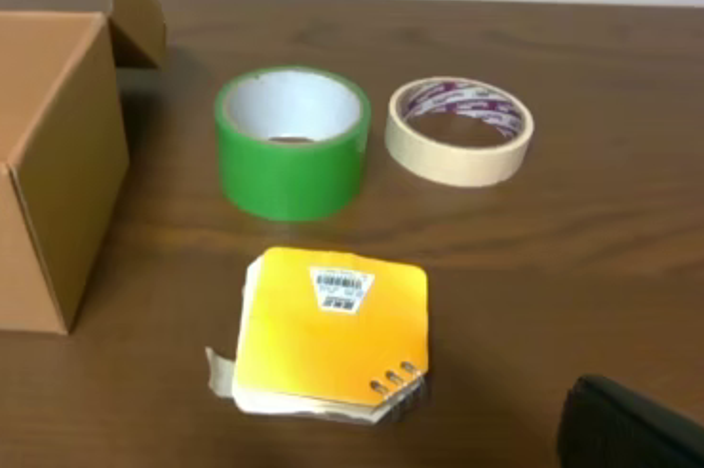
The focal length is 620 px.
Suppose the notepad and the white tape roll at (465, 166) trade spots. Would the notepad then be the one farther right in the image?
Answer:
yes
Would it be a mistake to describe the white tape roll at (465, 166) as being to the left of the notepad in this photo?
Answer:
yes
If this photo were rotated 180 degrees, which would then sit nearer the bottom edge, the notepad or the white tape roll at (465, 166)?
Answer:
the white tape roll
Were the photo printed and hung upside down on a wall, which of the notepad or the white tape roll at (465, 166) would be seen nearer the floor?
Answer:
the white tape roll
